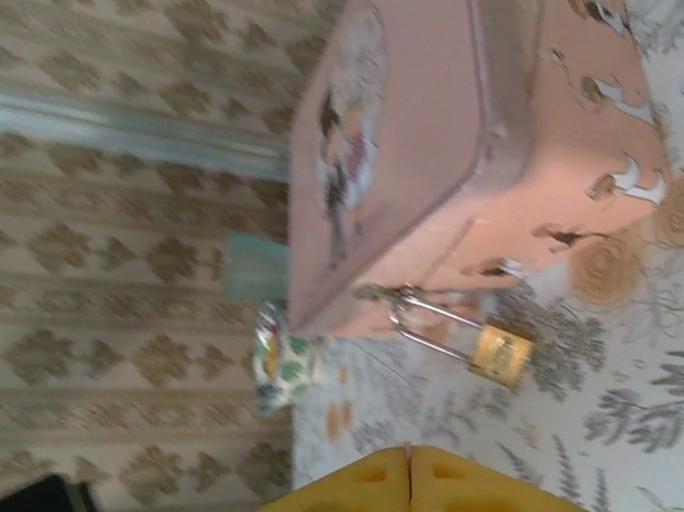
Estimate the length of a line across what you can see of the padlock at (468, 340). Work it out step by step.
Physical span ≈ 7.4 cm
Edges: (390, 307), (525, 364)
Apparent span = sqrt((525 - 390)^2 + (364 - 307)^2) = 147 px
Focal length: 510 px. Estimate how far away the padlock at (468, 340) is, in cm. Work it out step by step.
Depth = focal length * physical span / apparent span = 510 * 7.4 / 147 = 25.7 cm
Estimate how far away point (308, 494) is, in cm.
7.5
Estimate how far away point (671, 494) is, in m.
0.18
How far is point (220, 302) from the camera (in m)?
0.72
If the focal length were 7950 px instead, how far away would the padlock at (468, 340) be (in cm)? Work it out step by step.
Depth = focal length * physical span / apparent span = 7950 * 7.4 / 147 = 400.2 cm
